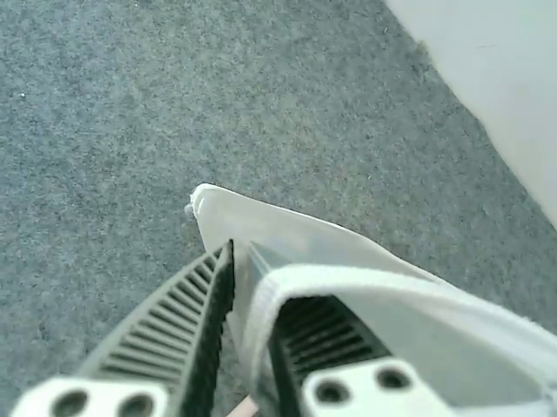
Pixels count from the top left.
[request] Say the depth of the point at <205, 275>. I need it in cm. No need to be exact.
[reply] 12 cm
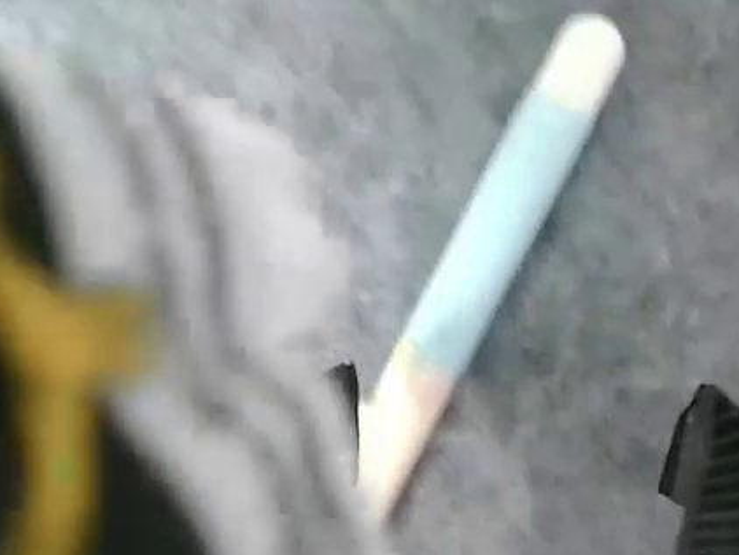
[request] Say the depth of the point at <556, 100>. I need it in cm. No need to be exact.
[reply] 13 cm
